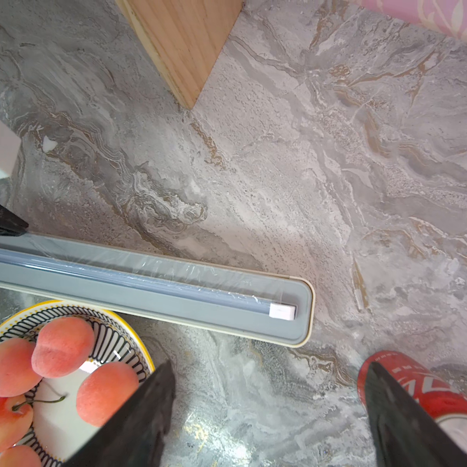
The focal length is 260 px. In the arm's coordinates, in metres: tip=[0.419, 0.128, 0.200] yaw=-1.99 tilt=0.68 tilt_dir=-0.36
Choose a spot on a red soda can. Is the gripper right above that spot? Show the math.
Red soda can: pixel (464, 420)
Where the gripper would land: (273, 328)
Gap right in the image ≈ 0.111 m
Gap up in the image ≈ -0.038 m
Image right, in the arm's axes = (cos(yaw), sin(yaw)) = (cos(-1.99), sin(-1.99)) = (-0.407, -0.913)
Image up, in the arm's axes = (-sin(yaw), cos(yaw)) = (0.913, -0.407)
Move = gap right * image right + gap up * image up = 0.111 * (-0.407, -0.913) + (-0.038) * (0.913, -0.407) = (-0.080, -0.086) m
New position = tip + move = (0.419, 0.128) + (-0.080, -0.086) = (0.339, 0.042) m
Distance to move = sqrt((-0.080)^2 + (-0.086)^2) = 0.117 m
Lined up (within 0.02 m)? 0.117 >= 0.02, so no
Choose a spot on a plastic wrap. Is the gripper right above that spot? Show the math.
Plastic wrap: pixel (258, 305)
Where the gripper would land: (273, 328)
Gap right in the image ≈ -0.012 m
Gap up in the image ≈ 0.018 m
Image right, in the arm's axes = (cos(yaw), sin(yaw)) = (cos(-1.99), sin(-1.99)) = (-0.407, -0.913)
Image up, in the arm's axes = (-sin(yaw), cos(yaw)) = (0.913, -0.407)
Move = gap right * image right + gap up * image up = -0.012 * (-0.407, -0.913) + 0.018 * (0.913, -0.407) = (0.021, 0.004) m
New position = tip + move = (0.419, 0.128) + (0.021, 0.004) = (0.440, 0.132) m
Distance to move = sqrt(0.021^2 + 0.004^2) = 0.021 m
Lined up (within 0.02 m)? 0.021 >= 0.02, so no
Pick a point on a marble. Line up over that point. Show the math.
Marble: pixel (391, 164)
Where the gripper would land: (273, 328)
Gap right in the image ≈ 0.131 m
Gap up in the image ≈ 0.160 m
Image right, in the arm's axes = (cos(yaw), sin(yaw)) = (cos(-1.99), sin(-1.99)) = (-0.407, -0.913)
Image up, in the arm's axes = (-sin(yaw), cos(yaw)) = (0.913, -0.407)
Move = gap right * image right + gap up * image up = 0.131 * (-0.407, -0.913) + 0.160 * (0.913, -0.407) = (0.093, -0.185) m
New position = tip + move = (0.419, 0.128) + (0.093, -0.185) = (0.512, -0.057) m
Distance to move = sqrt(0.093^2 + (-0.185)^2) = 0.207 m
Already lined up (within 0.02 m)? 0.207 >= 0.02, so no
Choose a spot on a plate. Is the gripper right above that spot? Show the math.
Plate: pixel (59, 433)
Where the gripper would land: (273, 328)
Gap right in the image ≈ -0.218 m
Gap up in the image ≈ -0.105 m
Image right, in the arm's axes = (cos(yaw), sin(yaw)) = (cos(-1.99), sin(-1.99)) = (-0.407, -0.913)
Image up, in the arm's axes = (-sin(yaw), cos(yaw)) = (0.913, -0.407)
Move = gap right * image right + gap up * image up = -0.218 * (-0.407, -0.913) + (-0.105) * (0.913, -0.407) = (-0.007, 0.242) m
New position = tip + move = (0.419, 0.128) + (-0.007, 0.242) = (0.412, 0.370) m
Distance to move = sqrt((-0.007)^2 + 0.242^2) = 0.242 m
Lined up (within 0.02 m)? 0.242 >= 0.02, so no
